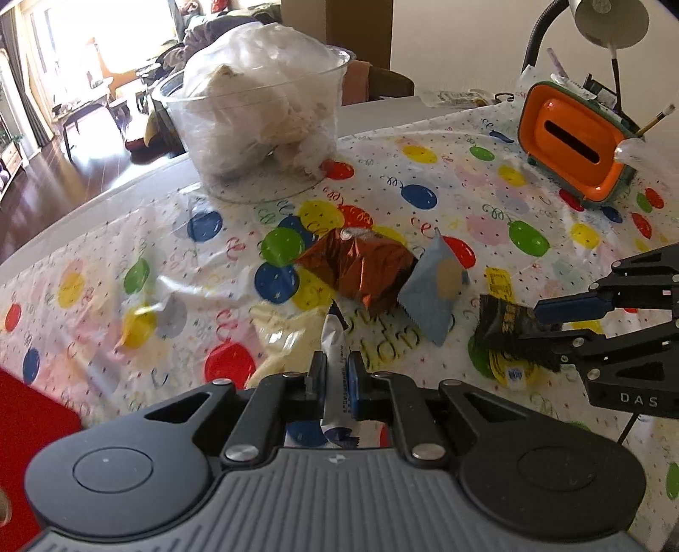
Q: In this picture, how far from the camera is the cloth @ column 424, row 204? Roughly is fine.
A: 35 cm or so.
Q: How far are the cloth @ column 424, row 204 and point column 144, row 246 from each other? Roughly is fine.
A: Somewhere around 32 cm.
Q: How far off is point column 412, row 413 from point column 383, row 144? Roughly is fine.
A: Somewhere around 42 cm.
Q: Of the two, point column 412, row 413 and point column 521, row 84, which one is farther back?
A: The farther one is point column 521, row 84.
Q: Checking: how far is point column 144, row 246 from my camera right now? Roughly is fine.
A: 31 cm, roughly.
